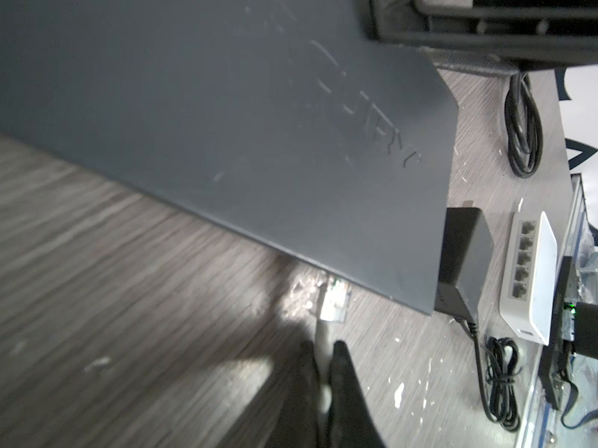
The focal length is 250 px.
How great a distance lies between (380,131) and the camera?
9.1 centimetres

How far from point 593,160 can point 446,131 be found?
581 mm

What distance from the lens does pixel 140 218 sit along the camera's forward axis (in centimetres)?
7.1

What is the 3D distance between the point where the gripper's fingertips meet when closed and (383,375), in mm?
52

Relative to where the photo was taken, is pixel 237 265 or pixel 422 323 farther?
pixel 422 323

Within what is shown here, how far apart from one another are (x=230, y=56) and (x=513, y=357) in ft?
0.868

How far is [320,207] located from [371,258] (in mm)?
25

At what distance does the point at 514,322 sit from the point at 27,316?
0.992ft

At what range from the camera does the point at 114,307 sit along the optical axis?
0.068 m

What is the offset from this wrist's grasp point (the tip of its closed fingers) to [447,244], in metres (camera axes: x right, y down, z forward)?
(0.074, -0.037, 0.035)

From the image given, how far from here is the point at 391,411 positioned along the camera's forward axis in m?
0.129

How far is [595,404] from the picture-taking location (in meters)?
0.471

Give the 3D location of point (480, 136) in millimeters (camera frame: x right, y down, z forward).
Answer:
(152, -69, 194)

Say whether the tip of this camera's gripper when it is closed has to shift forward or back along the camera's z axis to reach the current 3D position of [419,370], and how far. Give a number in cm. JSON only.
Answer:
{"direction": "forward", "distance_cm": 4.7}

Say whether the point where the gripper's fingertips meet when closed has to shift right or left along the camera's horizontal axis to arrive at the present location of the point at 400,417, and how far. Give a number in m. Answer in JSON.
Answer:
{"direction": "right", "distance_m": 0.047}

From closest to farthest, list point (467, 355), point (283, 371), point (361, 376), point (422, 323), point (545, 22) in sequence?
point (545, 22) → point (283, 371) → point (361, 376) → point (422, 323) → point (467, 355)

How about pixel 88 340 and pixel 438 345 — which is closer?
pixel 88 340

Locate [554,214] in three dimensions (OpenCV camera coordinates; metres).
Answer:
(0.374, -0.013, 0.334)

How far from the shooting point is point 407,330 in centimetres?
13.7

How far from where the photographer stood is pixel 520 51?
2.65 inches

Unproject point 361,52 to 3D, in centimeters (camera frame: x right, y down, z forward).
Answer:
(2.2, -5.6, 8.4)

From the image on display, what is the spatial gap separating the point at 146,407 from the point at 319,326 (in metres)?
0.051

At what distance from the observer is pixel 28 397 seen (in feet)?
0.200

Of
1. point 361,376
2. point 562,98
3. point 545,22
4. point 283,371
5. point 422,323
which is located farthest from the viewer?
point 562,98

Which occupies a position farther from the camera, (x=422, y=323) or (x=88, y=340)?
(x=422, y=323)

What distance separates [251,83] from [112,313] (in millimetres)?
65

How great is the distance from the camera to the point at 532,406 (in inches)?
10.07
